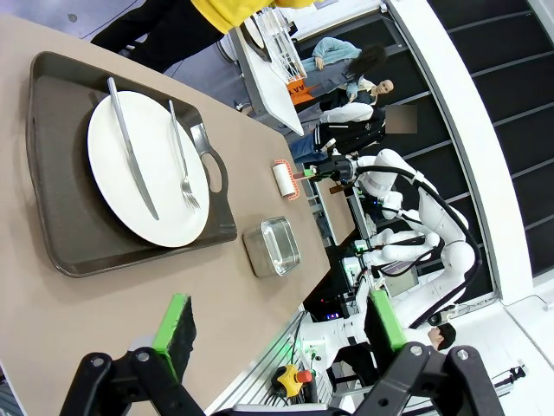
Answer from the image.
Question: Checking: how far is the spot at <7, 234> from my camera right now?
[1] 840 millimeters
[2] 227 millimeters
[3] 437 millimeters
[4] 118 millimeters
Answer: [2] 227 millimeters

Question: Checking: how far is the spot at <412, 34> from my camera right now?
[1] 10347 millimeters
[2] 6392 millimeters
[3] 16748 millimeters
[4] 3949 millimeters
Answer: [4] 3949 millimeters

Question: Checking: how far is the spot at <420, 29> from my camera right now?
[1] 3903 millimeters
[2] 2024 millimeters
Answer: [1] 3903 millimeters

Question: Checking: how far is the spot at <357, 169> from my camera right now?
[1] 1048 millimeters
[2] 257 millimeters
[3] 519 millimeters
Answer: [1] 1048 millimeters

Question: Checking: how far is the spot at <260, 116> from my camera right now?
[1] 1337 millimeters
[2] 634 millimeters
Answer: [1] 1337 millimeters

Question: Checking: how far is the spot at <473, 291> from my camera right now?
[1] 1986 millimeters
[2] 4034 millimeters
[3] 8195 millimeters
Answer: [2] 4034 millimeters

